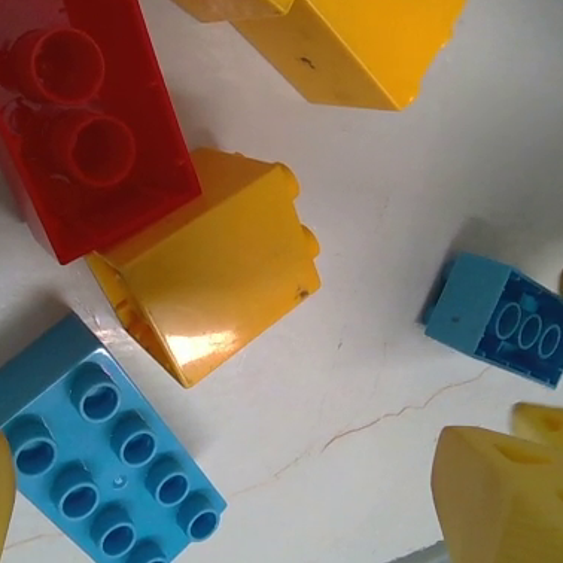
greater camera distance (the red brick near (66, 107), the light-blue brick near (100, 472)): The light-blue brick
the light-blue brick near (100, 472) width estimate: 31 millimeters
